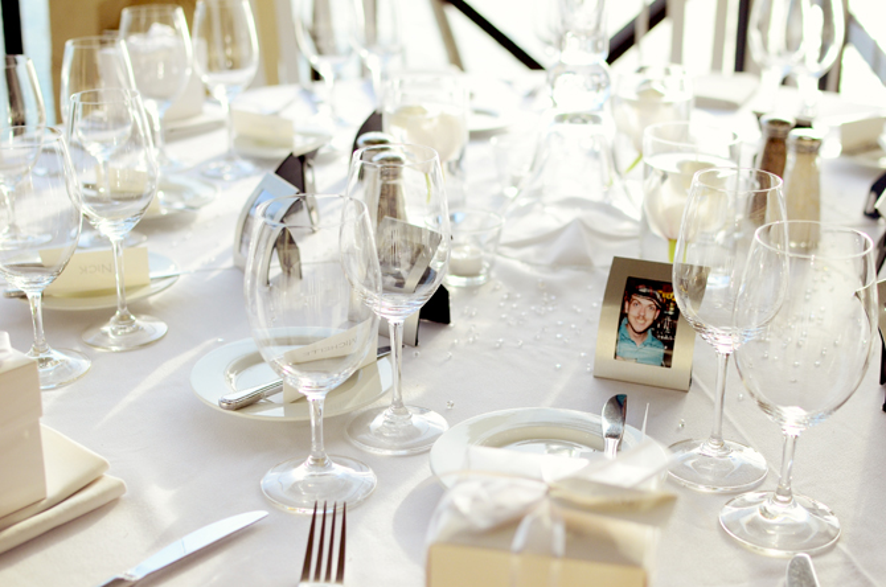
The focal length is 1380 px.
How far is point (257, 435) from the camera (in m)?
0.92
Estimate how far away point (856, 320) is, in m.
0.78
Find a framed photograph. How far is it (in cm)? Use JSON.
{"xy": [643, 328], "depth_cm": 99.3}
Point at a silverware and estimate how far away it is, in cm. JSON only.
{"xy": [265, 390], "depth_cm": 93.3}
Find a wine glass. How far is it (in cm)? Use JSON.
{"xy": [714, 303], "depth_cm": 87.2}
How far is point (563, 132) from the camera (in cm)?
129.6
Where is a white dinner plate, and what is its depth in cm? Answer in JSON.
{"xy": [523, 436], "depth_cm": 88.8}
